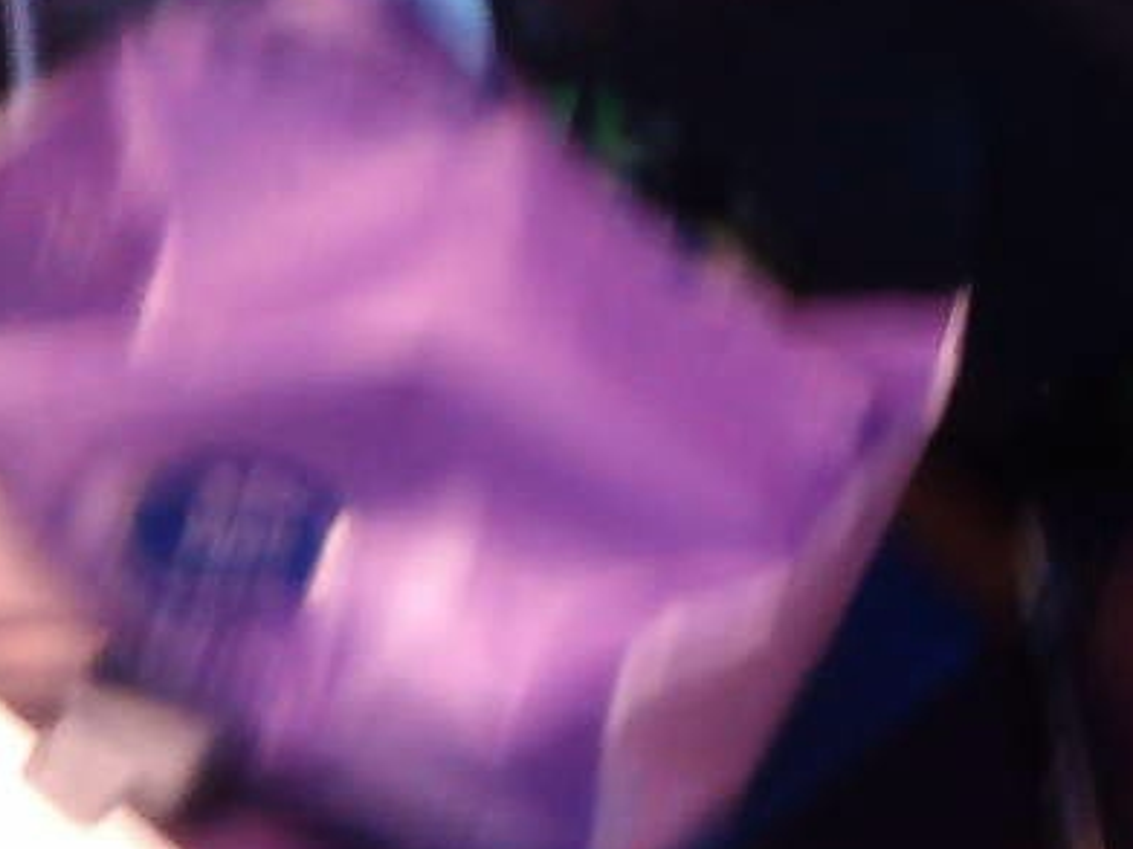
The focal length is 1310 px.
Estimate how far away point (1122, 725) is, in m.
0.273
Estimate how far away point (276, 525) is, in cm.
18.4
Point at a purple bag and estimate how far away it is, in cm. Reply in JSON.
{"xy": [439, 479], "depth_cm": 17.8}
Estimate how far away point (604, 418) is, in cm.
17.2
